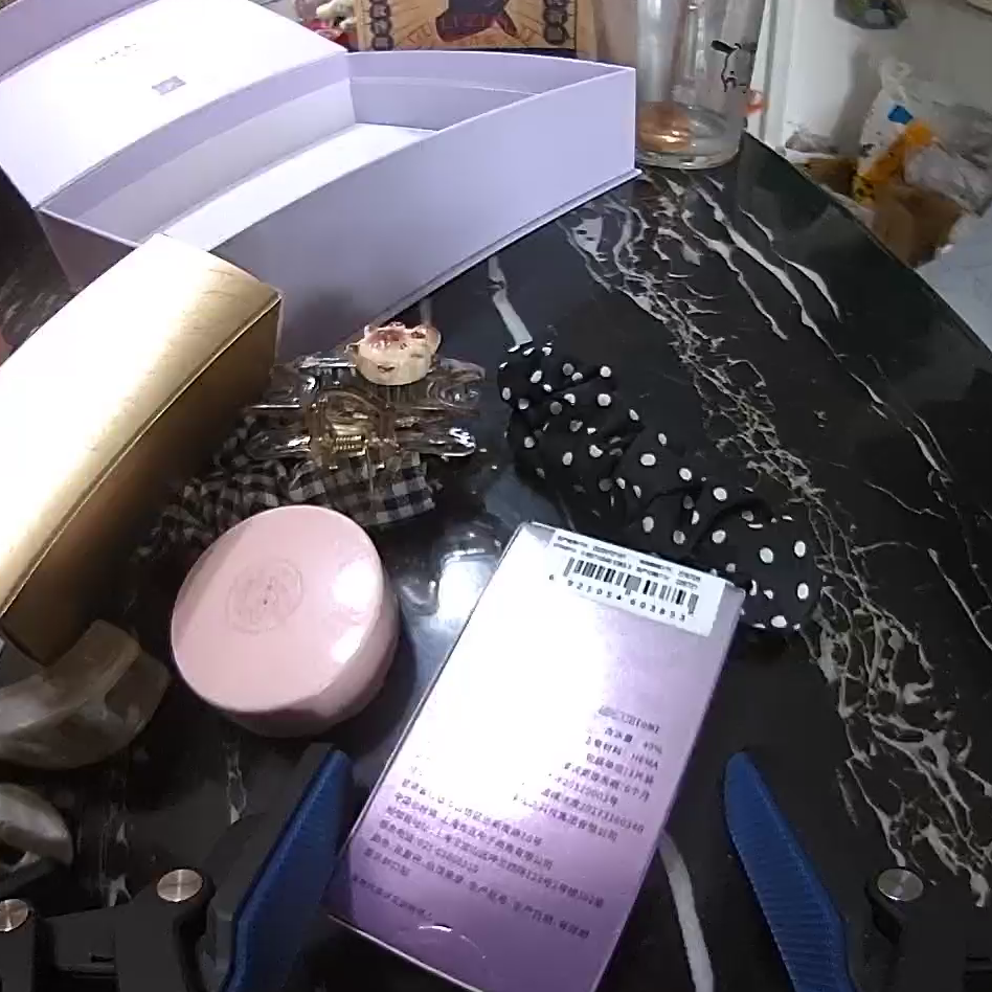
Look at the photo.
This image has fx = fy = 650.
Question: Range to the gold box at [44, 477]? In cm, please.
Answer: 9.7 cm.

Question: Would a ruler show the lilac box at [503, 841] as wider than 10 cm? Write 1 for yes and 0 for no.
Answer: 0

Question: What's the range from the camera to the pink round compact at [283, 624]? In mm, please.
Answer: 122 mm.

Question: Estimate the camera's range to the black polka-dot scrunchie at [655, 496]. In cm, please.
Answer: 13.4 cm.

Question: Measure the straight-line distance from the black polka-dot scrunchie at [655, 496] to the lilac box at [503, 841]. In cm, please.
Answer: 7.6 cm.

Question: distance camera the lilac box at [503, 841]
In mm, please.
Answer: 104 mm.

